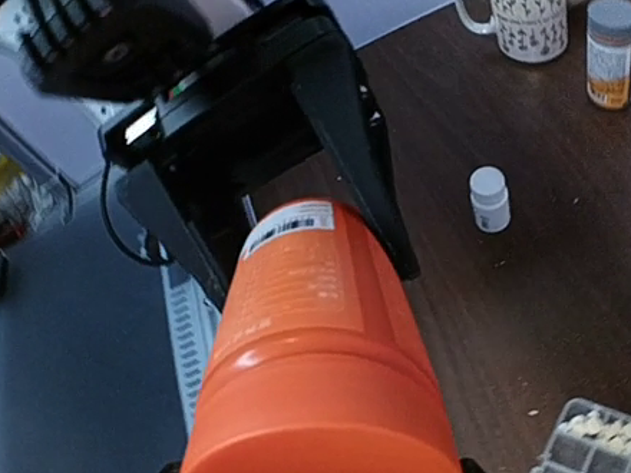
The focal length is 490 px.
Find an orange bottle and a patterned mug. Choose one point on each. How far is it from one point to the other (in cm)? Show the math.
Orange bottle: pixel (323, 466), depth ≈ 6.6 cm
Patterned mug: pixel (527, 15), depth ≈ 44.9 cm
Gap across the image ≈ 34.3 cm
Depth gap = 44.9 - 6.6 = 38.3 cm
Distance = √(gap across the image² + depth gap²) = √(34.3² + 38.3²) = 51.4 cm
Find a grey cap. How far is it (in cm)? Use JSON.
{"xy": [613, 15], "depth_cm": 35.8}
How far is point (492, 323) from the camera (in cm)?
37.4
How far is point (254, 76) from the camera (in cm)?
15.3
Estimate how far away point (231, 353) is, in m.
0.09
